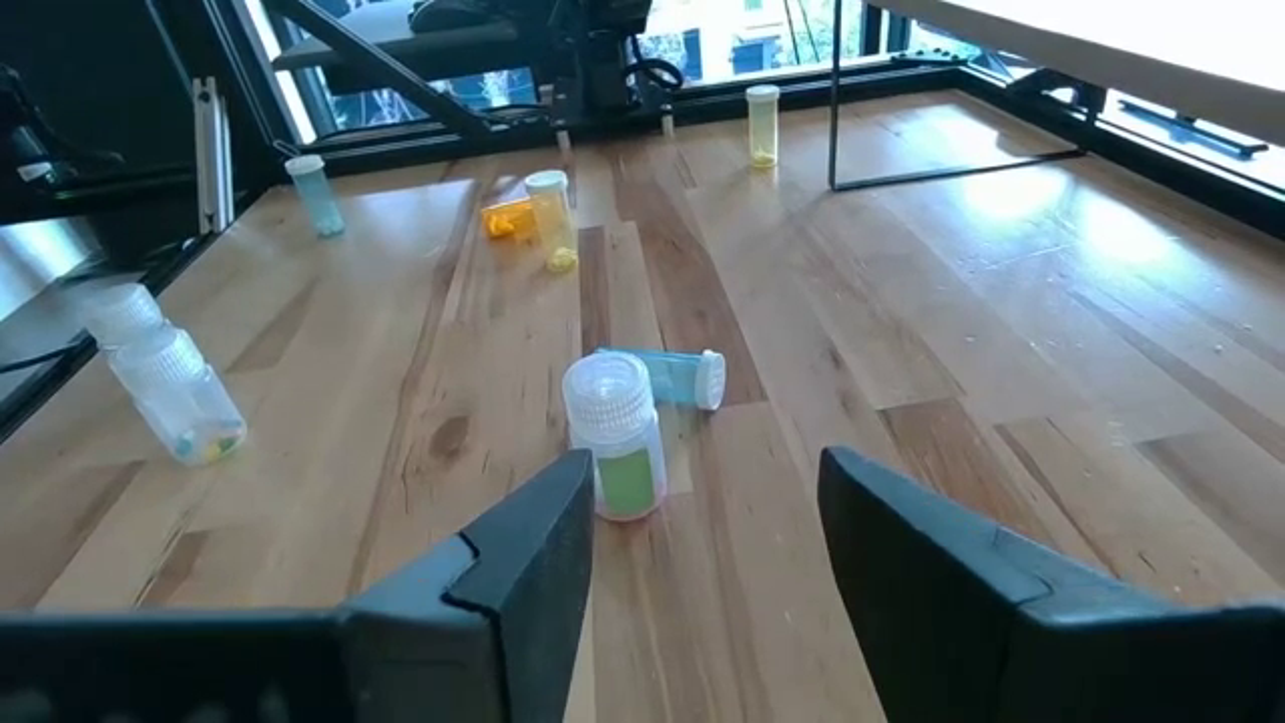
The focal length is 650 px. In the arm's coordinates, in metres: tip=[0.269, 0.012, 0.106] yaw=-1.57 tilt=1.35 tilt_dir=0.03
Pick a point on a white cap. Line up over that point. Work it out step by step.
White cap: pixel (609, 400)
Spot straight below the gripper: below the picture
Offset right in the picture: about -0.033 m
Offset up in the picture: about 0.101 m
Picture right, in the arm's axes = (cos(yaw), sin(yaw)) = (cos(-1.57), sin(-1.57)) = (0.001, -1.000)
Picture up, in the arm's axes = (-sin(yaw), cos(yaw)) = (1.000, 0.001)
Move = offset right * picture right + offset up * picture up = -0.033 * (0.001, -1.000) + 0.101 * (1.000, 0.001) = (0.101, 0.033) m
Target = tip + move = (0.269, 0.012) + (0.101, 0.033) = (0.370, 0.045) m
Length of the move = sqrt(0.101^2 + 0.033^2) = 0.106 m
Lined up already (within 0.02 m)? 0.106 >= 0.02, so no
